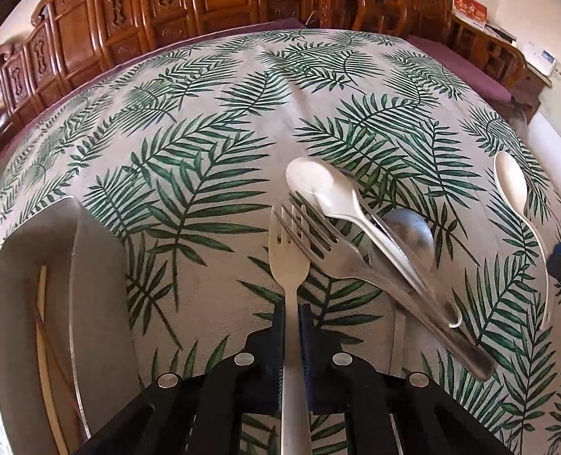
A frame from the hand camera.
- If you measured straight from the point at (404, 163) to the metal fork at pixel (333, 253) with a ruler, what would you get?
a. 8.0 in b. 15.2 in c. 4.3 in
- c
- Is it the case that the point at (315, 115) is closer to the camera than the white fork at pixel (290, 281)?
a. No b. Yes
- a
- Range to the leaf-print tablecloth at pixel (212, 137)?
a. 5.2 in b. 8.0 in c. 12.4 in d. 19.1 in
- b
- Estimate how far from the lens the metal fork at pixel (333, 253) is.
a. 5.7 in b. 11.7 in
- a
